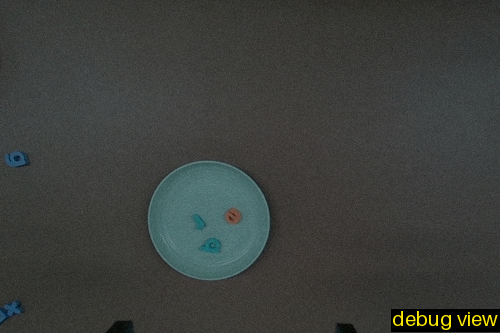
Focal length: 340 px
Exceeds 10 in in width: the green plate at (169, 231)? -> no
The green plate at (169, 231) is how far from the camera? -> 22.8 in
